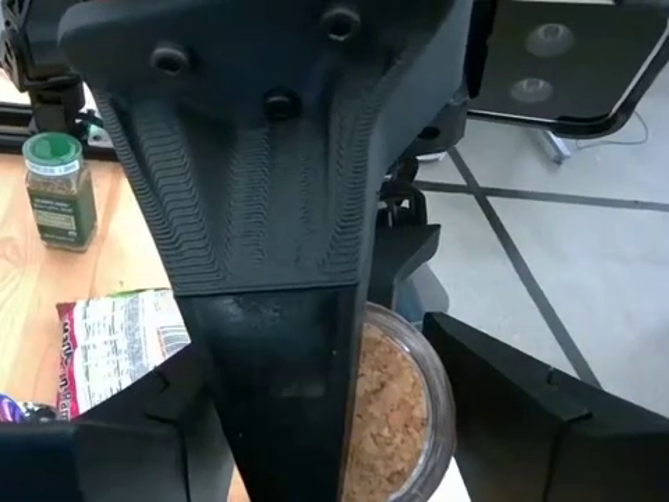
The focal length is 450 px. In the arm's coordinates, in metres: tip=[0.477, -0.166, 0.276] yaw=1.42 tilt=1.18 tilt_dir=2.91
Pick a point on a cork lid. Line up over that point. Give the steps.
Cork lid: at (400, 405)
Going straight down, the gripper lands at: (334, 331)
Error right in the image ~ 0.007 m
Error up in the image ~ -0.026 m
Image right, in the arm's axes = (cos(yaw), sin(yaw)) = (cos(1.42), sin(1.42)) = (0.150, 0.989)
Image up, in the arm's axes = (-sin(yaw), cos(yaw)) = (-0.989, 0.150)
Move = error right * image right + error up * image up = 0.007 * (0.150, 0.989) + (-0.026) * (-0.989, 0.150) = (0.027, 0.003) m
New position = tip + move = (0.477, -0.166) + (0.027, 0.003) = (0.504, -0.163) m
Distance to move = sqrt(0.027**2 + 0.003**2) = 0.027 m
Lined up before moving (within 0.02 m)? 0.027 >= 0.02, so no
